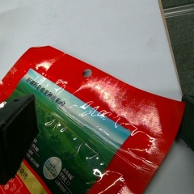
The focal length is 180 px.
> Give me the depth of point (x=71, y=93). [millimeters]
139 mm
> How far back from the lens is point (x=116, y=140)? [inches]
4.3 in
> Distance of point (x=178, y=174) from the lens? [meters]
0.095 m
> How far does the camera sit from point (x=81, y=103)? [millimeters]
131 mm
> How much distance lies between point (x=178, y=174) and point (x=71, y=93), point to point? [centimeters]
8.9 cm
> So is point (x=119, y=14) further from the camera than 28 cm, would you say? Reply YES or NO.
NO
